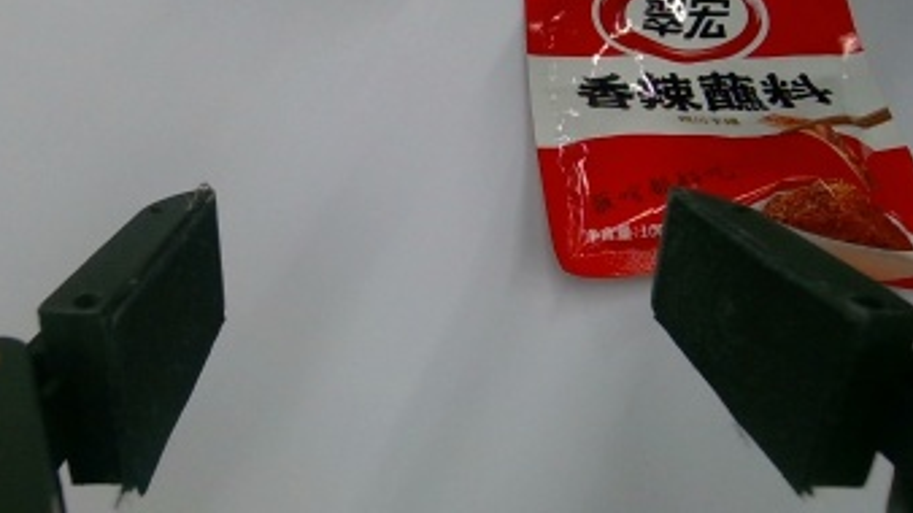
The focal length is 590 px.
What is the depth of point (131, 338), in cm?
6.8
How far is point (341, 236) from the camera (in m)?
0.260
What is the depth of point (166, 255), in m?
0.077
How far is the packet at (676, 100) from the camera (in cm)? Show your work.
Physical size ~ 15.5 cm
Edges: (533, 110), (875, 88)
Size in pixels = sqrt((875 - 533)**2 + (110 - 88)**2) = 343 px
Depth = focal length * physical size / size in pixels = 590 * 15.5 / 343 = 26.7 cm
